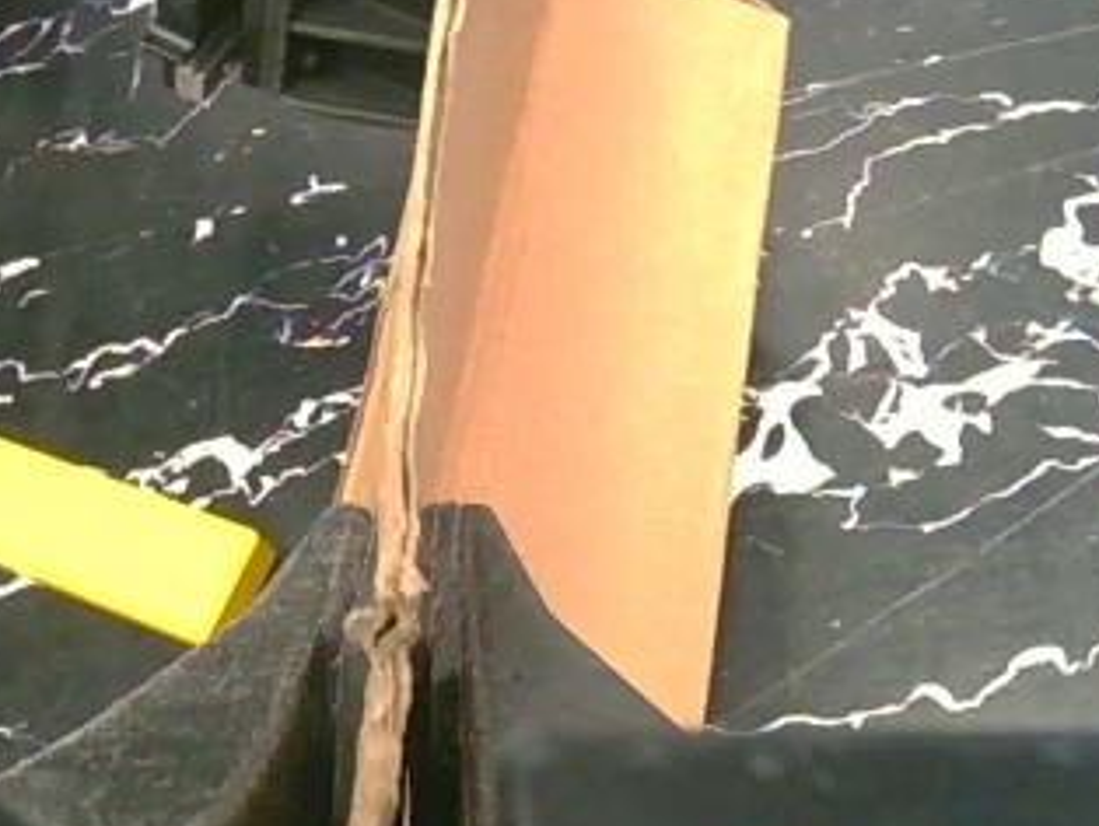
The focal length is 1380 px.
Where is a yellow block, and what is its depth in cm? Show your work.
Position in the image: (131, 551)
Edge pixels: (80, 597), (126, 484)
Span in the image = sqrt((126 - 80)^2 + (597 - 484)^2) = 122 px
Physical span: about 2.9 cm
Distance = focal length * physical span / span in the image = 1380 * 2.9 / 122 = 32.8 cm
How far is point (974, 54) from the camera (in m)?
0.346
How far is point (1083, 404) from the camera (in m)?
0.299
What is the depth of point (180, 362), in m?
0.368
